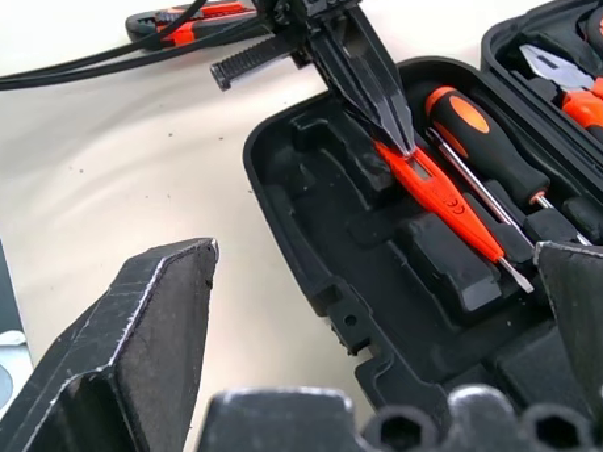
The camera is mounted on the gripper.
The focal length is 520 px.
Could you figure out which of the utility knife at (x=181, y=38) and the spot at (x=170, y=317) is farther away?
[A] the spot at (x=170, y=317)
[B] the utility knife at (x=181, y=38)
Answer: [B] the utility knife at (x=181, y=38)
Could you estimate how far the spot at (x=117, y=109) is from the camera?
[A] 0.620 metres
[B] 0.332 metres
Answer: [B] 0.332 metres
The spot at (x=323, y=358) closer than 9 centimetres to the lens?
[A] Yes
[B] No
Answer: [B] No
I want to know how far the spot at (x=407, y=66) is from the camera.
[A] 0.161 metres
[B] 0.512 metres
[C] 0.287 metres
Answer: [C] 0.287 metres
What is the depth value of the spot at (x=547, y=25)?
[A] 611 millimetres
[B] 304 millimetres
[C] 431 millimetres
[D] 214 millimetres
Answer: [B] 304 millimetres
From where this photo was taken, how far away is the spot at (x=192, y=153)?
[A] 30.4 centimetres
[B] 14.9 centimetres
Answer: [A] 30.4 centimetres
